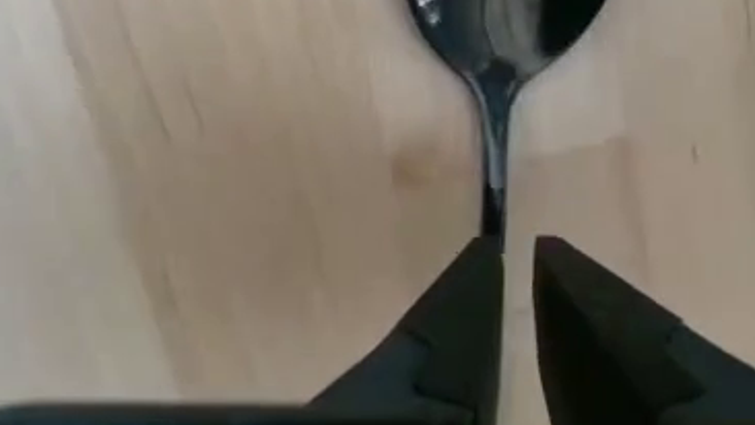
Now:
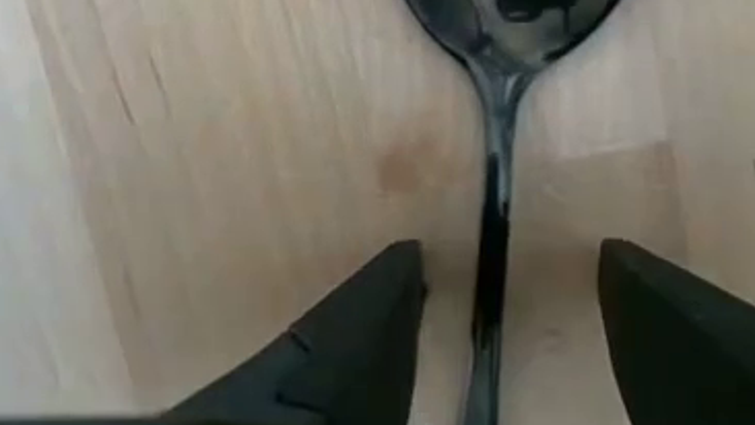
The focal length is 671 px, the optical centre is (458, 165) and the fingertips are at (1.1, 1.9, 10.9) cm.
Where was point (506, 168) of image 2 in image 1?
[501, 165]
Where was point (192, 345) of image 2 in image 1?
[230, 340]
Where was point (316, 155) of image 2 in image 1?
[334, 162]
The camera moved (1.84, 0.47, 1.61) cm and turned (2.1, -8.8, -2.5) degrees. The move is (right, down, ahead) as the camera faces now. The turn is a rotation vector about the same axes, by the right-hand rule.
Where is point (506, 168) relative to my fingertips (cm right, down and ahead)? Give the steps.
In image 1: (501, 165)
Lens distortion: small
Without the rotation = (501, 165) rotated by (-2.1, 8.8, 2.5) degrees = (606, 194)
Disparity in x = 606 - 506 = 100 px
Pixels from centre = 606 - 458 = 148 px
Depth = (focal length * move right - pixels from centre * move ahead) / disparity = (671 * 1.84 - 148 * 1.61) / 100 = (1234.64 - 238.28) / 100 = 996.36 / 100 = 10.0 cm
Right of the camera = (x - centre x) * depth / focal length = (506 - 458) * 10.0 / 671 = 0.7 cm
Down from the camera = (y - centre y) * depth / focal length = (168 - 165) * 10.0 / 671 = 0.0 cm
From the fingertips = (right, down, depth) - fingertips = (0.7, 0.0, 10.0) - (1.1, 1.9, 10.9) = (-0.4, -1.9, -0.9) cm
If I closed now, would that point be between the fingertips? no
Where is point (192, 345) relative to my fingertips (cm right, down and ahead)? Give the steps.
In image 1: (230, 340)
Lens distortion: small
Without the rotation = (230, 340) rotated by (-2.1, 8.8, 2.5) degrees = (331, 351)
Disparity in x = 331 - 192 = 139 px
Pixels from centre = 331 - 458 = -127 px
Depth = (focal length * move right - pixels from centre * move ahead) / disparity = (671 * 1.84 - (-127) * 1.61) / 139 = (1234.64 - (-204.47)) / 139 = 1439.11 / 139 = 10.4 cm
Right of the camera = (x - centre x) * depth / focal length = (192 - 458) * 10.4 / 671 = -4.1 cm
Down from the camera = (y - centre y) * depth / focal length = (345 - 165) * 10.4 / 671 = 2.8 cm
From the fingertips = (right, down, depth) - fingertips = (-4.1, 2.8, 10.4) - (1.1, 1.9, 10.9) = (-5.2, 0.9, -0.5) cm
If I closed now, would that point be between the fingertips? no
